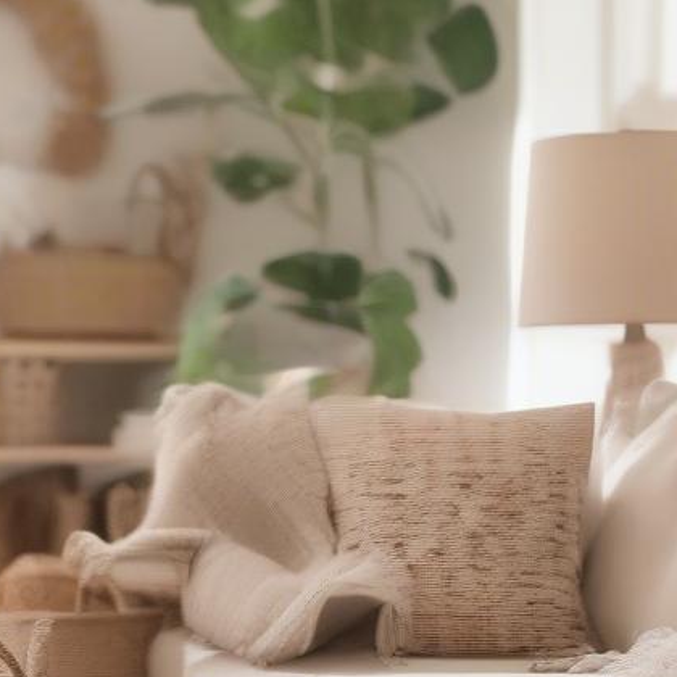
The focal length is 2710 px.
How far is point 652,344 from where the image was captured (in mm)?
4794

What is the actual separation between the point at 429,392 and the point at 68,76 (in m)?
1.14

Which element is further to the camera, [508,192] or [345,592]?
[508,192]

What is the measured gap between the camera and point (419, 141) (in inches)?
253

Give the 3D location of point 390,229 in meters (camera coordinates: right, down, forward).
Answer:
(0.13, -0.26, 6.50)

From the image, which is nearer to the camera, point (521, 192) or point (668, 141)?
point (668, 141)

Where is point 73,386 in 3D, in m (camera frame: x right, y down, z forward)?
(-0.63, 0.11, 6.48)

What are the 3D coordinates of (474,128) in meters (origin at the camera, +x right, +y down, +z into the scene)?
(0.31, -0.48, 6.26)

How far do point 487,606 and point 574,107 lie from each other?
220cm

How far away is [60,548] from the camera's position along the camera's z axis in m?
6.26

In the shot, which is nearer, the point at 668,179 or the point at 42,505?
the point at 668,179

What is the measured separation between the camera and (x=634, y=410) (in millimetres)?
4408

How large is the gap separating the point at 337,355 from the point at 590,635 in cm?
237

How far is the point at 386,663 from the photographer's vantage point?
400 cm

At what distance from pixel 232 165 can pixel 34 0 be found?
62cm

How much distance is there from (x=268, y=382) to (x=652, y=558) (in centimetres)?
163

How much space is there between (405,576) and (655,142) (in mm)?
951

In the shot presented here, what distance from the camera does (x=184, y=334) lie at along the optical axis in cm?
626

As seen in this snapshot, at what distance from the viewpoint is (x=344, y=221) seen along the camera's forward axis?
21.6 feet

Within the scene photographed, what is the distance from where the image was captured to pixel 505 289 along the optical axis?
20.1 feet

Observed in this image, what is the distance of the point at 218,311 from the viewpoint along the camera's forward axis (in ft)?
19.9
